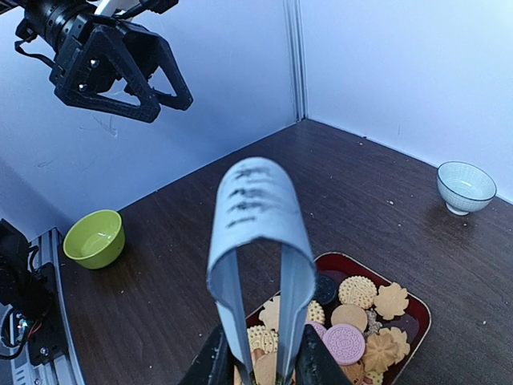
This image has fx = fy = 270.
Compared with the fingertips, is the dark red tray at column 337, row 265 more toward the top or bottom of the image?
top
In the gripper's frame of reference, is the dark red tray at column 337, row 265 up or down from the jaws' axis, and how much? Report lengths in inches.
down by 5.3
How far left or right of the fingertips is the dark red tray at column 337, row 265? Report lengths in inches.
right by 3.8
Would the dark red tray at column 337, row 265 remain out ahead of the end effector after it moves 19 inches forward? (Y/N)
N
